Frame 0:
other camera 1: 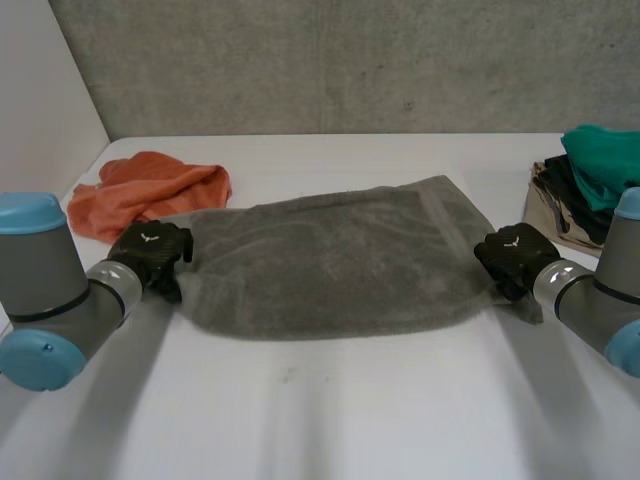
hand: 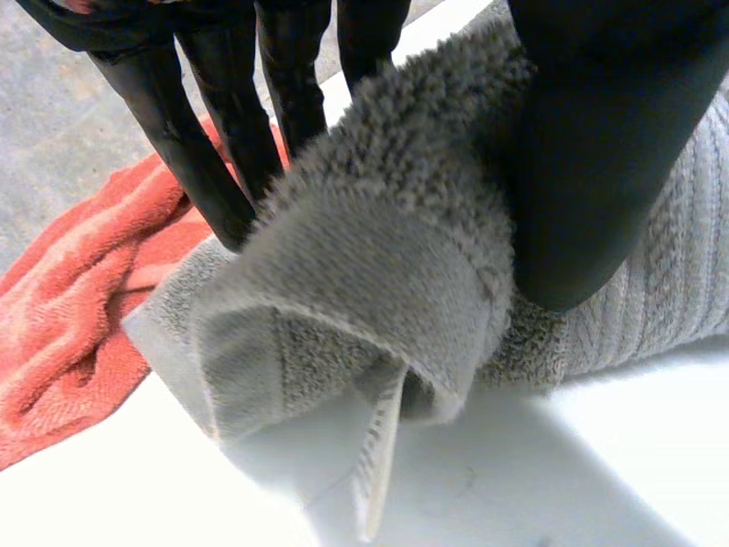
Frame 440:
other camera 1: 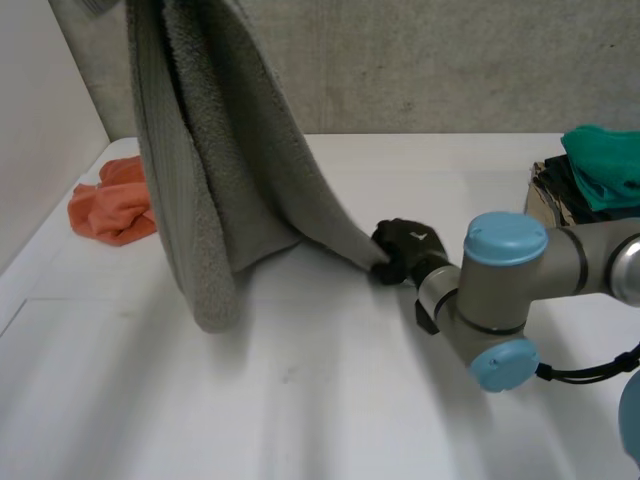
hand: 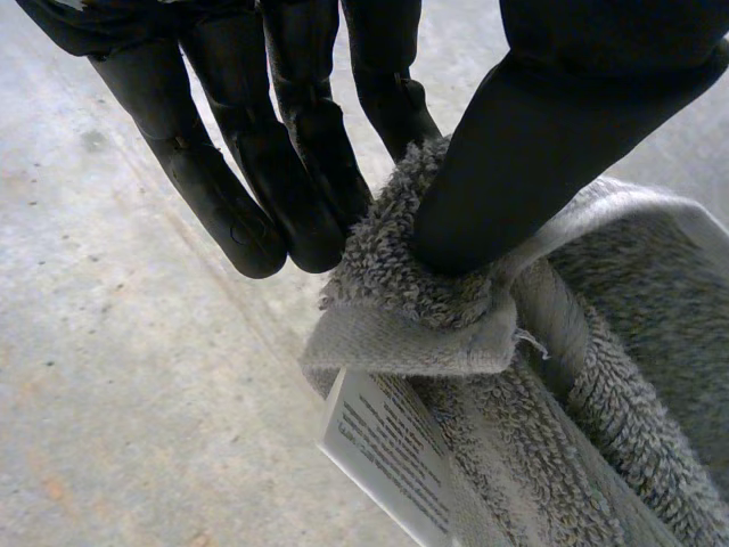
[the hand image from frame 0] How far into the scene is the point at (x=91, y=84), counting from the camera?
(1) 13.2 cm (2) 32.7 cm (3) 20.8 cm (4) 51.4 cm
4
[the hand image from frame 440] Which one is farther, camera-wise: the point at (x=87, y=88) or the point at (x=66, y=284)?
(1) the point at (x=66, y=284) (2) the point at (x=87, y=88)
2
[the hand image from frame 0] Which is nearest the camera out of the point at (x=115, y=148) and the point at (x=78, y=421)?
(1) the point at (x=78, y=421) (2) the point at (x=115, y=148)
1
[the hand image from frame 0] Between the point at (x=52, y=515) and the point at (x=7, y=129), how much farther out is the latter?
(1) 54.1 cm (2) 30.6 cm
2
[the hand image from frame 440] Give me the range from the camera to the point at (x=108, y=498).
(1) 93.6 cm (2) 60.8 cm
2
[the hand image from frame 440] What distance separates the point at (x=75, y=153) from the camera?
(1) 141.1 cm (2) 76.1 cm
2
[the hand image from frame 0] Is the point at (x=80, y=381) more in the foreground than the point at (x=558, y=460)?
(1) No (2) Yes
1
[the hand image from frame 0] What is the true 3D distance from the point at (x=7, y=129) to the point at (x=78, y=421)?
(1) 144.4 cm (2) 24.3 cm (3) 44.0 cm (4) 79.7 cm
3
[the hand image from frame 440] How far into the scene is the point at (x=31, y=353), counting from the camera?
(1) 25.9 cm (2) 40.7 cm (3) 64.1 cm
3
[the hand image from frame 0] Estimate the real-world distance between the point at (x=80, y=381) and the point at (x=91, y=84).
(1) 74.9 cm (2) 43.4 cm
2
